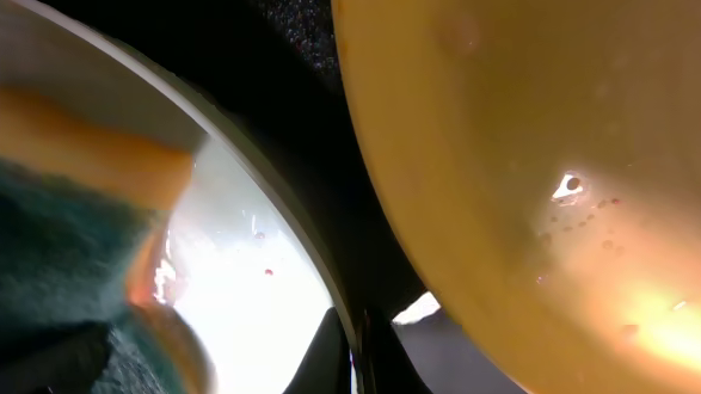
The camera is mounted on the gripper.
Is the distance from the camera to pixel [645, 63] smaller than the distance from the camera to pixel [77, 85]? (yes/no)
=> yes
What distance separates the yellow plate at pixel [539, 160] from the camera, in m? Just the number.
=> 0.074
What's the range from the camera to pixel [521, 79], in m? Just the number.
=> 0.069
What's the camera depth reading for pixel [344, 327], in m? Just the number.
=> 0.082
depth of pixel [57, 80]
Answer in m. Just the number.
=> 0.086
Along the viewing direction, how far away is pixel [42, 57], in m? Just the number.
=> 0.084
